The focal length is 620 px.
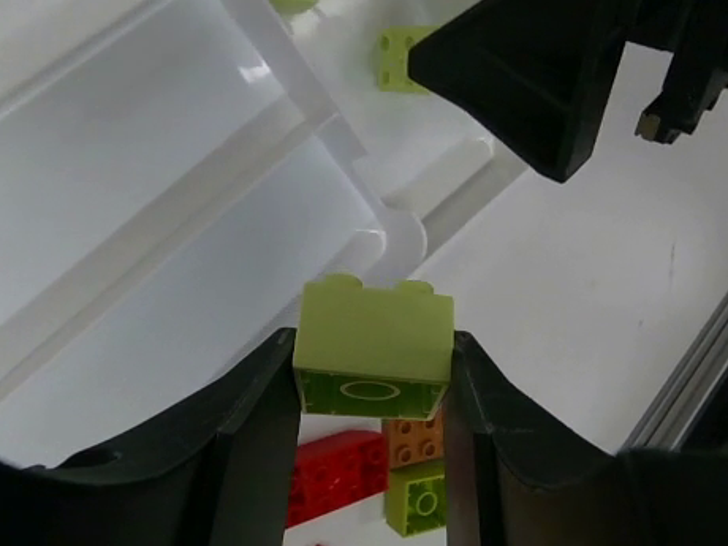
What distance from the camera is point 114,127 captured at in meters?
0.264

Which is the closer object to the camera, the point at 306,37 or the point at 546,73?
the point at 546,73

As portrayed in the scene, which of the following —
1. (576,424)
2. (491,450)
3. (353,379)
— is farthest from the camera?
(576,424)

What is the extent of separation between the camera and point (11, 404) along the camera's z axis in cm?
25.5

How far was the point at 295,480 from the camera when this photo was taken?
30.0cm

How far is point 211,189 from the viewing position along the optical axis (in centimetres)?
28.6

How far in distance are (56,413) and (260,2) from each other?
0.630ft

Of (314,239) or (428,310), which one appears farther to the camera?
(314,239)

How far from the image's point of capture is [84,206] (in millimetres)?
262

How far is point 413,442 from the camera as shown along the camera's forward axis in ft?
1.136

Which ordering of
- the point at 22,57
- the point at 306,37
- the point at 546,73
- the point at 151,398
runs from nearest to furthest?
1. the point at 546,73
2. the point at 22,57
3. the point at 151,398
4. the point at 306,37

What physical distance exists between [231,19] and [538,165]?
0.541 feet

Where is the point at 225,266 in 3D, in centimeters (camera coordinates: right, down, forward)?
(-6.4, -0.3, 29.2)

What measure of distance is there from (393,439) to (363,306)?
0.229 meters

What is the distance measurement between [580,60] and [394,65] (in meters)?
0.142

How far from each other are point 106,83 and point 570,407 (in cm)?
34.1

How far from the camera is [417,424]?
34.5 cm

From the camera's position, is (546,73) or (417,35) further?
(417,35)

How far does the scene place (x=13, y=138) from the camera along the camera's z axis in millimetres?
247

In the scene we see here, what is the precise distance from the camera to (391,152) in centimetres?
33.2

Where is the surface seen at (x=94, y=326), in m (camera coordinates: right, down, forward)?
(-0.114, 0.023, 0.267)

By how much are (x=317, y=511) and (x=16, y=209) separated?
19.4cm

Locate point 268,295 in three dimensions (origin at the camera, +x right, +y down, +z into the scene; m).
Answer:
(-0.046, 0.011, 0.304)
